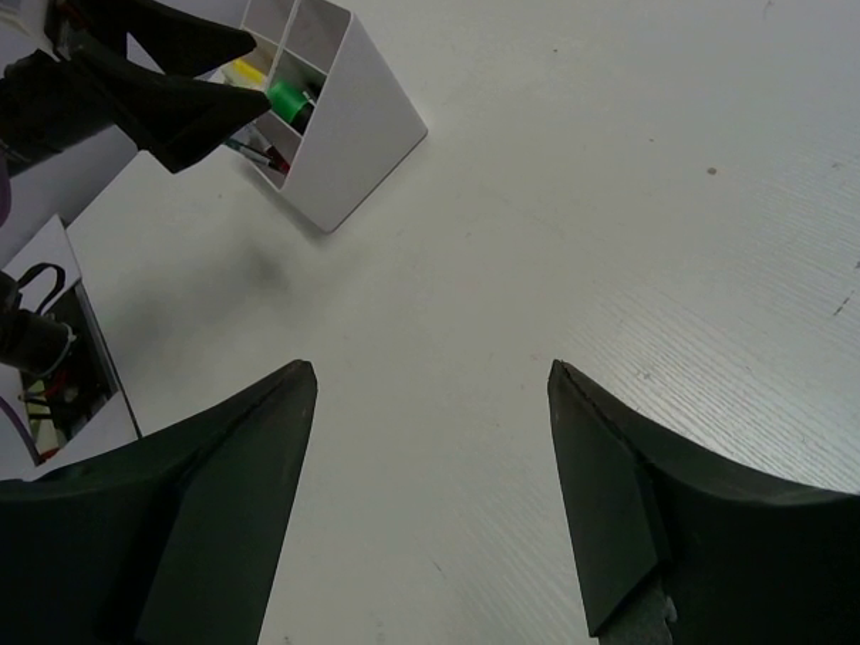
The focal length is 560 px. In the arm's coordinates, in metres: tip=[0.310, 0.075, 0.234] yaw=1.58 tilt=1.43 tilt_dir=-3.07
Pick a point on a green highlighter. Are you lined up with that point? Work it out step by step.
Green highlighter: at (292, 104)
Spot straight below the gripper: (601, 516)
Offset right in the picture ≈ -0.218 m
Offset up in the picture ≈ 0.361 m
Picture right, in the arm's axes = (cos(yaw), sin(yaw)) = (cos(1.58), sin(1.58)) = (-0.009, 1.000)
Picture up, in the arm's axes = (-sin(yaw), cos(yaw)) = (-1.000, -0.009)
Move = offset right × picture right + offset up × picture up = -0.218 × (-0.009, 1.000) + 0.361 × (-1.000, -0.009) = (-0.359, -0.221) m
Target = tip + move = (0.310, 0.075) + (-0.359, -0.221) = (-0.049, -0.146) m
Distance to move = √((-0.359)² + (-0.221)²) = 0.422 m
Lined up (within 0.02 m)? 0.422 ≥ 0.02, so no
